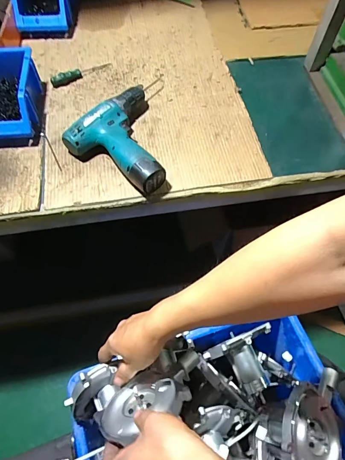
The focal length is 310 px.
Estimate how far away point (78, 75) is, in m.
0.61
